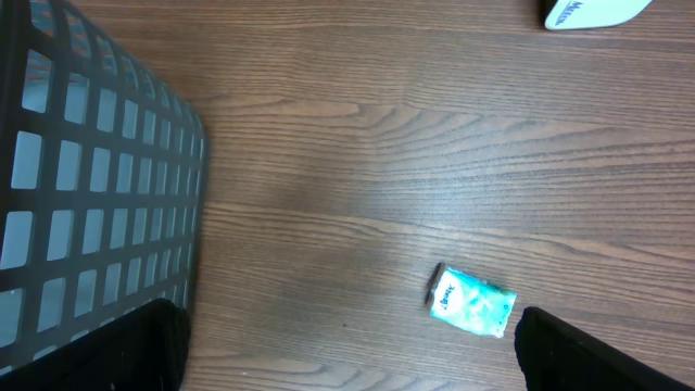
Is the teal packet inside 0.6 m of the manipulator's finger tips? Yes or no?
Yes
